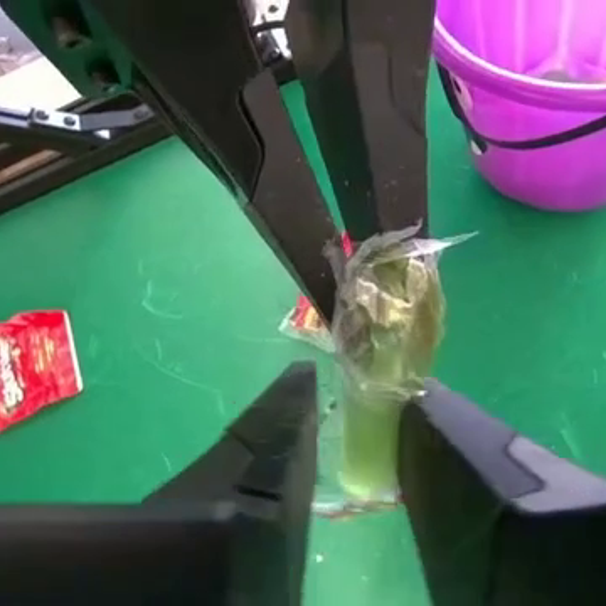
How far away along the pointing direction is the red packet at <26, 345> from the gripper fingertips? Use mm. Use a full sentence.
Along where the gripper points, the separation between its tips and the red packet at <26, 345> is 262 mm.
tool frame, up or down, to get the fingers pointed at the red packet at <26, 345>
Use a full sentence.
For pointing at the red packet at <26, 345>, the required vertical shift in gripper coordinates is down.
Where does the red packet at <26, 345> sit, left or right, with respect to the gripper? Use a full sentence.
Relative to my fingers, the red packet at <26, 345> is on my left.
